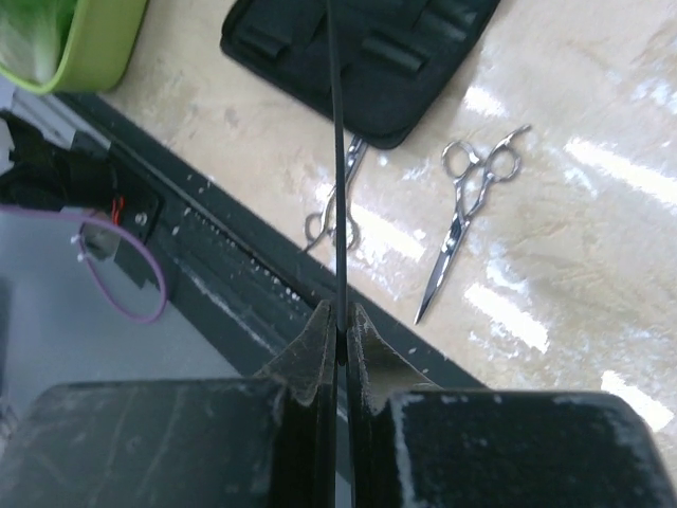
### Depth estimate for the surface at x=224, y=253, please.
17.3 in from the camera.

### Depth estimate for the surface at x=219, y=330, please.
17.4 in from the camera.

### Depth estimate for the surface at x=94, y=312, please.
22.1 in from the camera.

### Depth estimate for the surface at x=166, y=330, please.
19.1 in from the camera.

### Depth estimate for the surface at x=536, y=348, please.
11.7 in from the camera.

### Depth estimate for the surface at x=305, y=372, please.
3.3 in from the camera.

